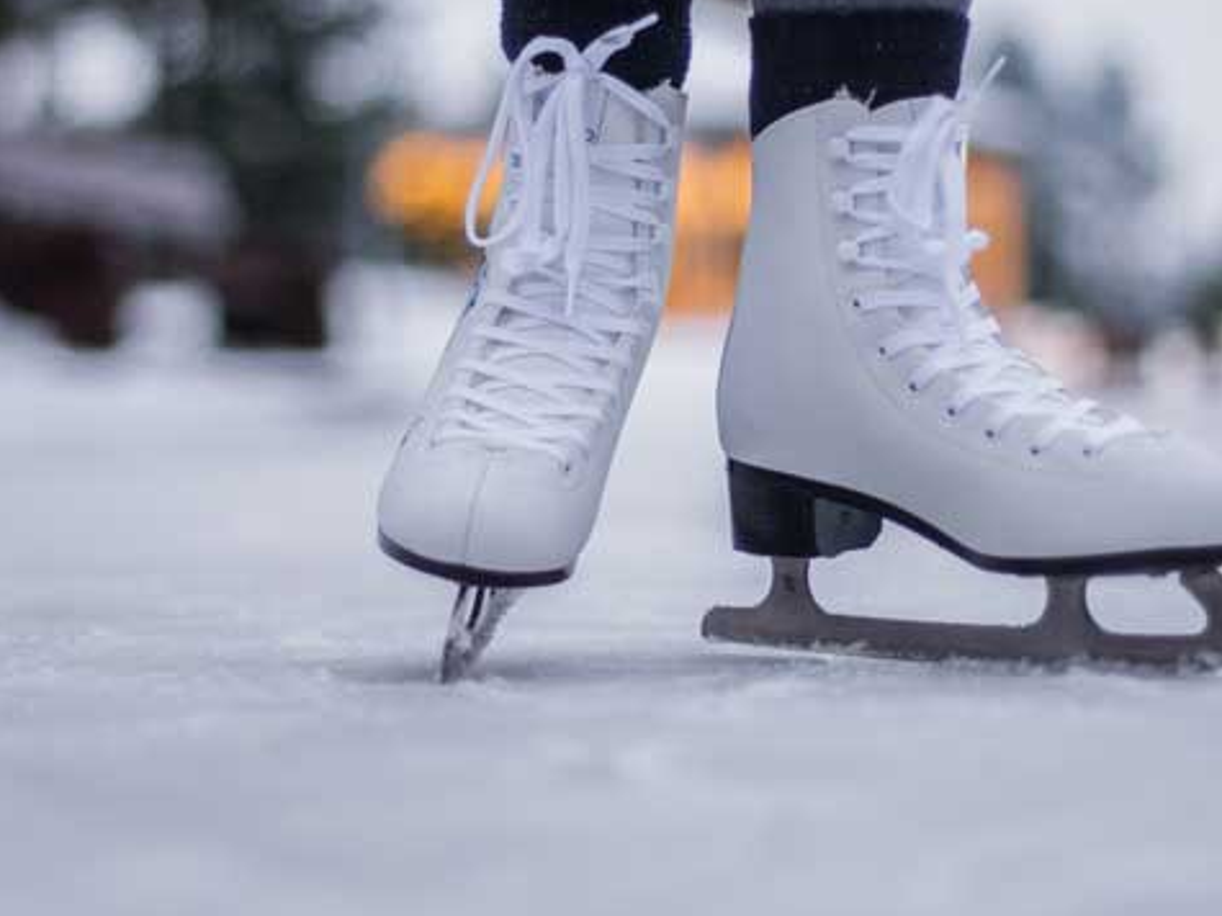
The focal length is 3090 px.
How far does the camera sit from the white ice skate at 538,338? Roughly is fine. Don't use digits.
One hundred forty-six centimetres.
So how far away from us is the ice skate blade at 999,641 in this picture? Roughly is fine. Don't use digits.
One hundred forty-three centimetres.
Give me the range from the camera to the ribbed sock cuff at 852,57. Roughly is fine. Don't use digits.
One hundred forty-six centimetres.
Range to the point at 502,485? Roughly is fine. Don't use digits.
One hundred thirty-nine centimetres.
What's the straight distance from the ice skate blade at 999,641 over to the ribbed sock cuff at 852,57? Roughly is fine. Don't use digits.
Twenty-eight centimetres.
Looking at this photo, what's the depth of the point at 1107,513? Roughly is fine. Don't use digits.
One hundred thirty-seven centimetres.
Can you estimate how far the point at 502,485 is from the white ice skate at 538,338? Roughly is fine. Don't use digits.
Ten centimetres.
